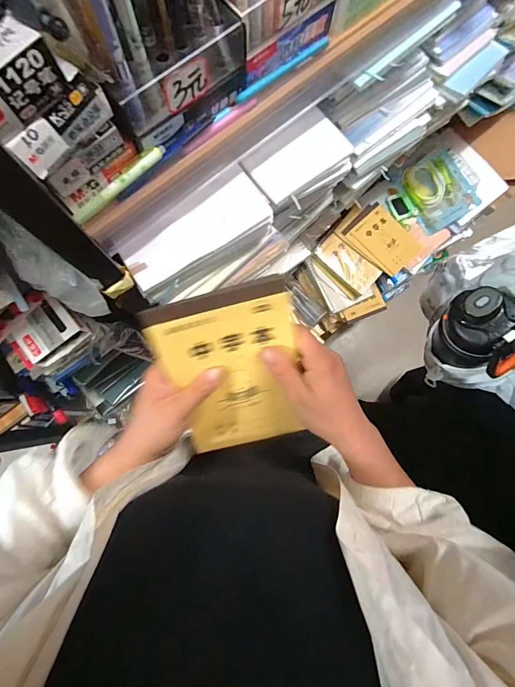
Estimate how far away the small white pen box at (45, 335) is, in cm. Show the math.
Opposite edges: (20, 352), (70, 313)
True size: about 8.0 cm
Apparent size = sqrt((70 - 20)^2 + (352 - 313)^2) = 63 px
Focal length: about 340 px
Depth = focal length * true size / apparent size = 340 * 8.0 / 63 = 43.2 cm
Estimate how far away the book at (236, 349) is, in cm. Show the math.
Opposite edges: (211, 292), (251, 442)
True size: about 15.7 cm
Apparent size = sqrt((251 - 211)^2 + (442 - 292)^2) = 155 px
Depth = focal length * true size / apparent size = 340 * 15.7 / 155 = 34.4 cm
